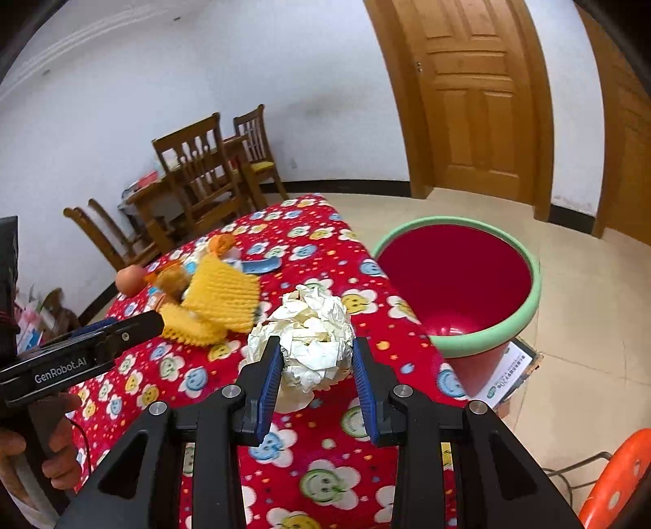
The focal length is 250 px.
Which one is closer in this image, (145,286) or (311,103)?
(145,286)

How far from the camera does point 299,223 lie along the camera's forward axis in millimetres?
437

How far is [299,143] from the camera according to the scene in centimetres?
194.2

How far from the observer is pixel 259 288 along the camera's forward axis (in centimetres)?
28.8

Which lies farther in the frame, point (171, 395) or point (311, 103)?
point (311, 103)

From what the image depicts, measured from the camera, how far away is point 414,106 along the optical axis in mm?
1257

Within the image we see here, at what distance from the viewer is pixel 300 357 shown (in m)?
0.10

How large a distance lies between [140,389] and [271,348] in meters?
0.25

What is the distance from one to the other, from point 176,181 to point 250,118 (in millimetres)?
942

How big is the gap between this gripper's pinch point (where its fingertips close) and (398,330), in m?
0.10

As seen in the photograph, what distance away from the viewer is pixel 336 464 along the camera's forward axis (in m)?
0.13

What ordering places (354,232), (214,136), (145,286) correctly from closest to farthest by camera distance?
(145,286) < (214,136) < (354,232)

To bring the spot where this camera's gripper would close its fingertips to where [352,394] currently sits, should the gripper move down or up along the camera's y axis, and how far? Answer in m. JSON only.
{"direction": "down", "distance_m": 0.049}

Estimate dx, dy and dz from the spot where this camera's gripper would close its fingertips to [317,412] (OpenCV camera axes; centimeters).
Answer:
(-0.2, 6.2, 3.8)

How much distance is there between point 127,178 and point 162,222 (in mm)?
800

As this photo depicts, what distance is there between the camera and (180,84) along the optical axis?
1.78 meters

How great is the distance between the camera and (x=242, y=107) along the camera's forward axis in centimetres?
200.3

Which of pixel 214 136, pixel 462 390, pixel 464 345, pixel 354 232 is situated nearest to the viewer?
pixel 462 390

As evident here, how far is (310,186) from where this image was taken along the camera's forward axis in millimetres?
2206

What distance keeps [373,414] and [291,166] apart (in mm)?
2408

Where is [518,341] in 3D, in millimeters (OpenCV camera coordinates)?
(409, 130, 388)

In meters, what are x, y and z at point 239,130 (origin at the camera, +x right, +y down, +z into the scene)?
(-0.709, -1.310, 1.876)

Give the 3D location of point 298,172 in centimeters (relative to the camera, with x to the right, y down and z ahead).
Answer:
(-20.3, -99.2, 220.1)

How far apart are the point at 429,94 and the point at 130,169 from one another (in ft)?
8.54

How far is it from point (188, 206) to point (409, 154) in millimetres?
1382

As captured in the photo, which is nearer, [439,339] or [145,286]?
[439,339]

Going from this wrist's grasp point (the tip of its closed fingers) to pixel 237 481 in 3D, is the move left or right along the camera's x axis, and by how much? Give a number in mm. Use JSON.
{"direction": "left", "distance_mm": 21}
